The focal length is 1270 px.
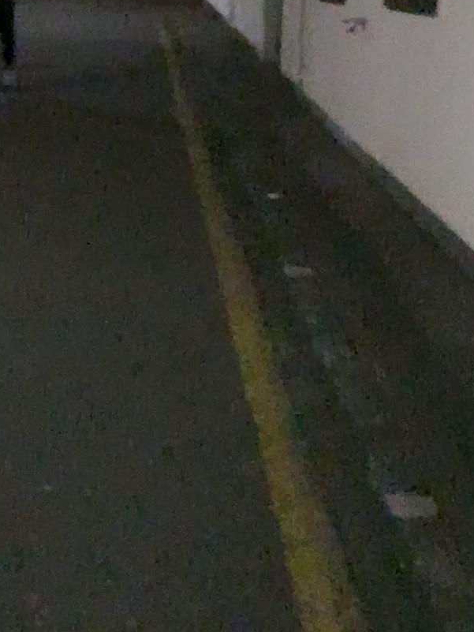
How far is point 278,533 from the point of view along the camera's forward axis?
312 cm

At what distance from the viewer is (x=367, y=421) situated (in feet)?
12.4

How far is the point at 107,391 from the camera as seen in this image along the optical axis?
3996 millimetres

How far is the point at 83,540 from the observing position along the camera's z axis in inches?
119
